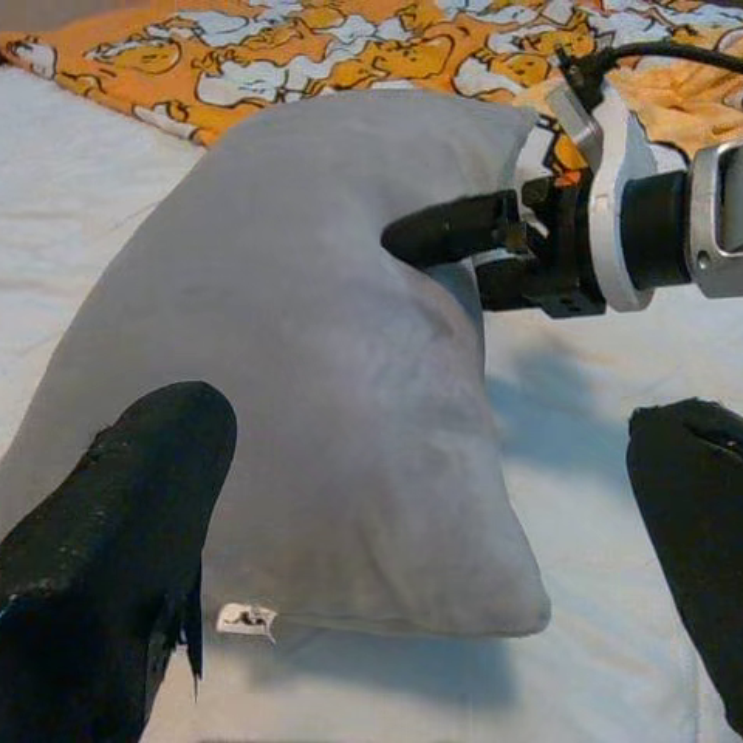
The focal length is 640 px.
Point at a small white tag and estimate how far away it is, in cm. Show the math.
Location: (243, 618)
Endpoints: (218, 615), (272, 625)
Size in pixels = sqrt((272 - 218)^2 + (625 - 615)^2) = 55 px
True size: about 2.4 cm
Distance from the camera = focal length * true size / size in pixels = 640 * 2.4 / 55 = 27.9 cm
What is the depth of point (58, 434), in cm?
26.7
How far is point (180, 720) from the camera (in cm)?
27.8
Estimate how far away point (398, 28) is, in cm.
97.8
